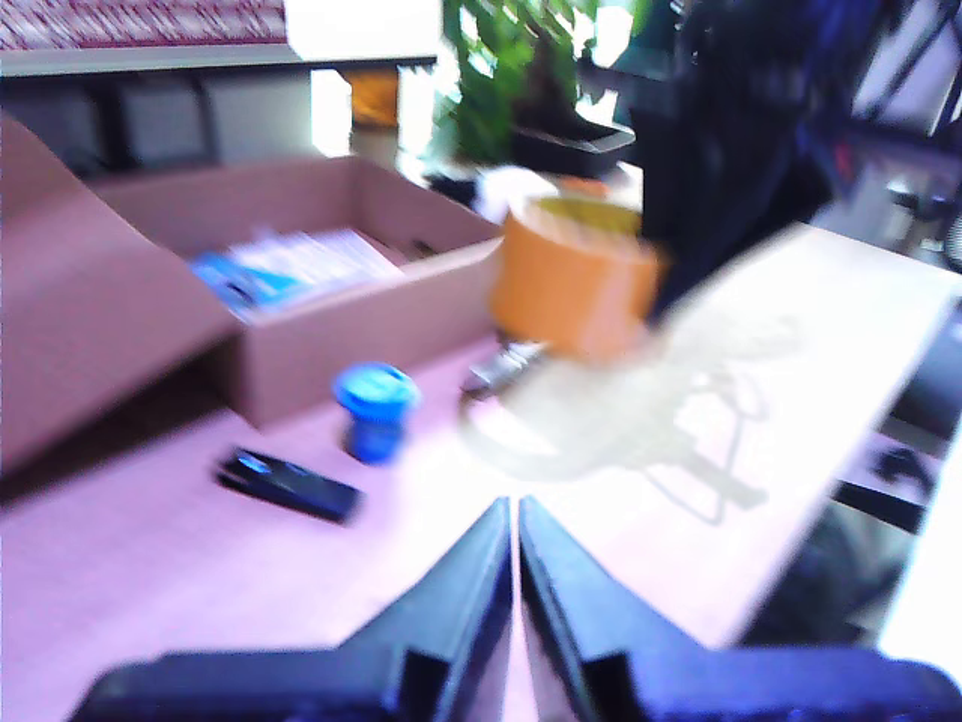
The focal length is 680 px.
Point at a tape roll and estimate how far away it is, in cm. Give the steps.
Pixel: (579, 277)
Edges: (503, 243), (655, 295)
Size in pixels = √((655 - 503)² + (295 - 243)²) = 161 px
Actual size ≈ 6.4 cm
Depth = focal length × actual size / size in pixels = 680 × 6.4 / 161 = 27.0 cm
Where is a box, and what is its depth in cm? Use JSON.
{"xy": [347, 309], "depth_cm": 35.7}
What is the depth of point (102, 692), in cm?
5.5
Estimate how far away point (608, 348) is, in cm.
27.4
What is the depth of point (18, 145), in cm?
38.6
